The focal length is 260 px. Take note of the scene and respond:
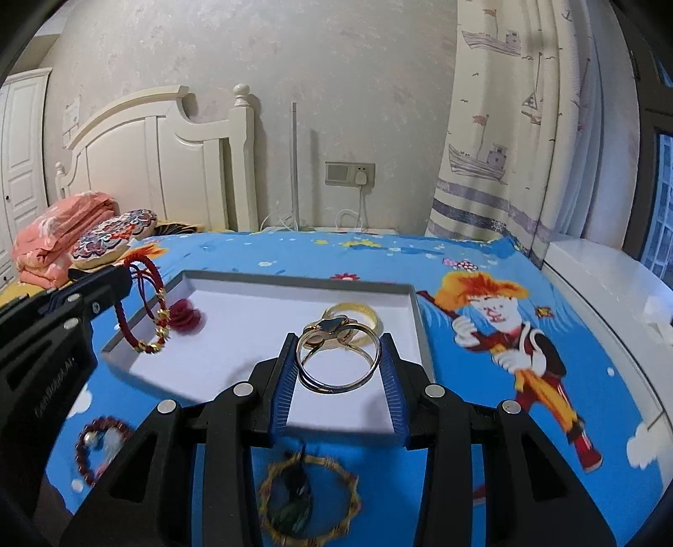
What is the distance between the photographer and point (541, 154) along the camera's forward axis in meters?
0.312

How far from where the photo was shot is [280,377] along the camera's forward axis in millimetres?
84

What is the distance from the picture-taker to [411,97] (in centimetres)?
71.3

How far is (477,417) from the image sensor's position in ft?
0.209

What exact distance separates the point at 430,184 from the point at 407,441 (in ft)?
3.109

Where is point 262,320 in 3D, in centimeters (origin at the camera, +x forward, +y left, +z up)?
(26.6, 8.1, -4.5)

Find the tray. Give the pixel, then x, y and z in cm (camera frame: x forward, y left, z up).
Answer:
[414,319], at (24.3, -7.4, -4.0)

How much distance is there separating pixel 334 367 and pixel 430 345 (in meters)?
0.100

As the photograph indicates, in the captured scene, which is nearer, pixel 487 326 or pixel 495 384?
pixel 495 384

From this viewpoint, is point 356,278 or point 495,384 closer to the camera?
point 495,384

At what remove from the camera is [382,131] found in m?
0.785

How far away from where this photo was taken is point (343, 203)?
92.5 cm

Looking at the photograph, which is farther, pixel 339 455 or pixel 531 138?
pixel 531 138

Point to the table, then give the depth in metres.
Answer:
[477,375], 0.202 metres

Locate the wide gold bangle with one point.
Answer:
(358, 314)

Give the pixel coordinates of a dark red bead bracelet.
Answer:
(98,446)

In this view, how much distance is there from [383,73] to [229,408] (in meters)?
0.974

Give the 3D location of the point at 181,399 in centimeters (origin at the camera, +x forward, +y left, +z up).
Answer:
(14.9, 11.5, -8.9)

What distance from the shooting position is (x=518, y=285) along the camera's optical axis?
1.108ft

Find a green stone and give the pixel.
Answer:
(293, 515)

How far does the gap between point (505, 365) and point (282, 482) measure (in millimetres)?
223

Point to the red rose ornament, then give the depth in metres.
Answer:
(184, 317), 0.239 metres

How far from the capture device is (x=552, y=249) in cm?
33.6
